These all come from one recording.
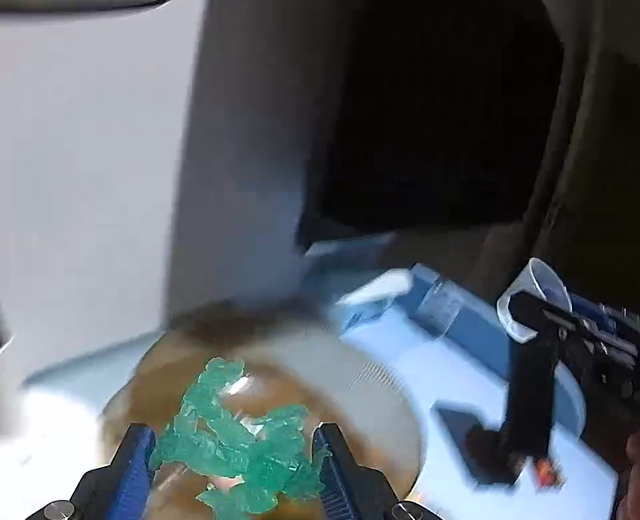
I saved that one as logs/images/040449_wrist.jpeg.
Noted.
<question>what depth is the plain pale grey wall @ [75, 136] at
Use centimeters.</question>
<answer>28.6</answer>
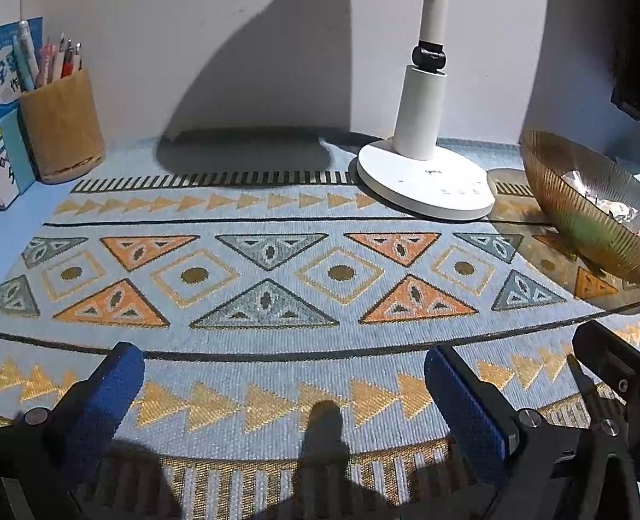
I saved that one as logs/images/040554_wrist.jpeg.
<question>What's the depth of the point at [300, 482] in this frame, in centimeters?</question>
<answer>12.4</answer>
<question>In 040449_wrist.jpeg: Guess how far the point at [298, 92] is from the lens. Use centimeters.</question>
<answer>45.0</answer>
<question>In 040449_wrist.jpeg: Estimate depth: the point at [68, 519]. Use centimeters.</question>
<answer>5.9</answer>
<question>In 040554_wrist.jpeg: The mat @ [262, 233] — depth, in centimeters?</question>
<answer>25.4</answer>
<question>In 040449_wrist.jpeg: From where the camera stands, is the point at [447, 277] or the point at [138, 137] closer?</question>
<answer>point at [138, 137]</answer>
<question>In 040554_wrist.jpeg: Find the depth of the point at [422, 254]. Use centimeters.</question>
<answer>25.2</answer>
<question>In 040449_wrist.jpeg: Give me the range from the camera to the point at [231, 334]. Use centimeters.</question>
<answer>43.4</answer>
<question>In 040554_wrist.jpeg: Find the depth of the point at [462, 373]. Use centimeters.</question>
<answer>8.8</answer>
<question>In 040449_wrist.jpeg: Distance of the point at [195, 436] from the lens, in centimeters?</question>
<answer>9.8</answer>
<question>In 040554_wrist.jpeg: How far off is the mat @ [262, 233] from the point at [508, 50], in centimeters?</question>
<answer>40.7</answer>
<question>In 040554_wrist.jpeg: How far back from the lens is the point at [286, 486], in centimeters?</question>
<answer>12.1</answer>
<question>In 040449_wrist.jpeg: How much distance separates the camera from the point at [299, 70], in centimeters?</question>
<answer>43.5</answer>
